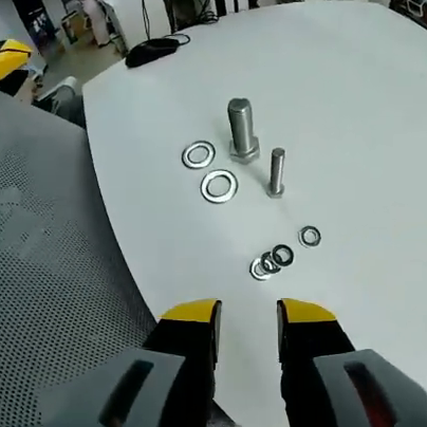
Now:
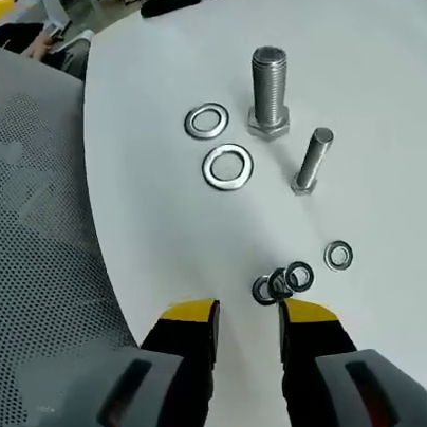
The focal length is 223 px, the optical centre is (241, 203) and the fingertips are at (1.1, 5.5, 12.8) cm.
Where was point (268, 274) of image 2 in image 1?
[259, 257]
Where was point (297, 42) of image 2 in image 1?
[260, 80]
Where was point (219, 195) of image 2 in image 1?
[215, 207]
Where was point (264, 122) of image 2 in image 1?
[241, 150]
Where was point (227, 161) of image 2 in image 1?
[218, 182]
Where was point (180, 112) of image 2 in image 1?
[175, 149]
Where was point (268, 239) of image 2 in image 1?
[256, 234]
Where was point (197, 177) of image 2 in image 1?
[196, 196]
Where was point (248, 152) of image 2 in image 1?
[233, 174]
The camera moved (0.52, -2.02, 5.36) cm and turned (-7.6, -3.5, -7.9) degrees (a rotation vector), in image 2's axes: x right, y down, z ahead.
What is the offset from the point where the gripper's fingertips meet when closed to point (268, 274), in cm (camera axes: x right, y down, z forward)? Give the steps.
Same point in image 1: (259, 257)
Lens distortion: small
Corrected for the turn = (259, 257) rotated by (7.6, 3.5, 7.9) degrees = (267, 230)
Shift in y = 230 - 274 = -44 px
Pixels from centre = 230 - 203 = 27 px
Depth = (focal length · move down - pixels from centre · move ahead) / shift = (223 · (-2.02) - 27 · 5.36) / (-44) = (-450.46 - 144.72) / (-44) = -595.18 / (-44) = 13.5 cm
Right of the camera ≈ 1.7 cm
Down from the camera ≈ 4.5 cm
Offset = (right, down, depth) - fingertips = (1.7, 4.5, 13.5) - (1.1, 5.5, 12.8) = (0.6, -1.0, 0.7) cm
Would closing now pinch that exact spot? maybe
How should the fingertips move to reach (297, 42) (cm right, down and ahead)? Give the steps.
Same point in image 1: (260, 80)
Lens distortion: too large to triangulate
Depth by eye ≈ 19.3 cm
Right of the camera ≈ 6.2 cm
Down from the camera ≈ -17.6 cm
Offset = (right, down, depth) - fingertips = (6.2, -17.6, 19.3) - (1.1, 5.5, 12.8) = (5.1, -23.1, 6.5) cm
Would closing now pinch that exact spot? no
